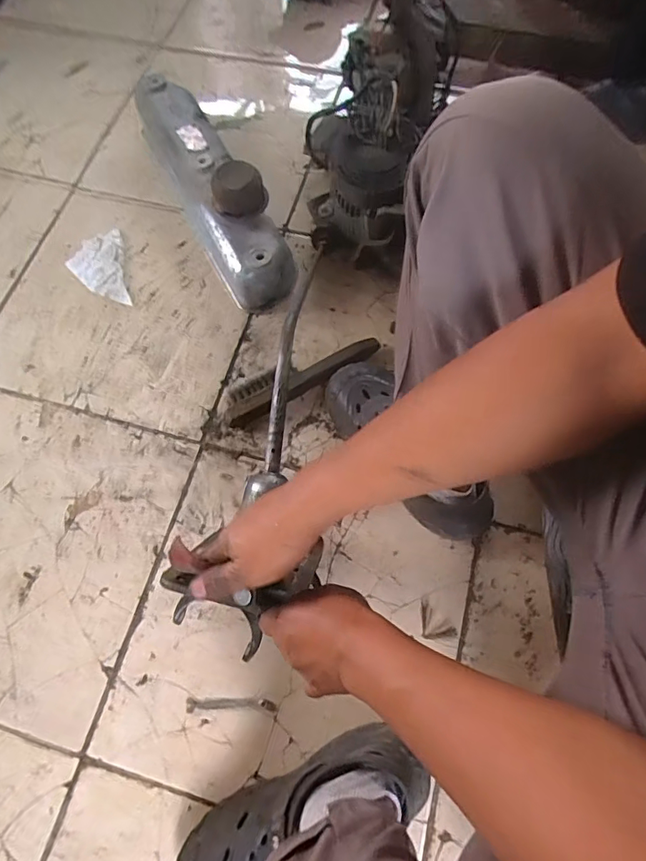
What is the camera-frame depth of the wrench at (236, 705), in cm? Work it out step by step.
Edge pixels: (185, 705), (276, 705)
Physical size parallel to the image plane ≈ 10.9 cm
Size in the image = 276 - 185 = 91 px
Focal length ≈ 480 px
Depth = focal length · physical size / size in the image = 480 · 10.9 / 91 = 57.5 cm
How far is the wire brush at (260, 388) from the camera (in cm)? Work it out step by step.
Edge pixels: (226, 418), (374, 337)
Physical size parallel to the image plane ≈ 24.8 cm
Size in the image = √((374 - 226)² + (418 - 337)²) = 169 px
Depth = focal length · physical size / size in the image = 480 · 24.8 / 169 = 70.4 cm
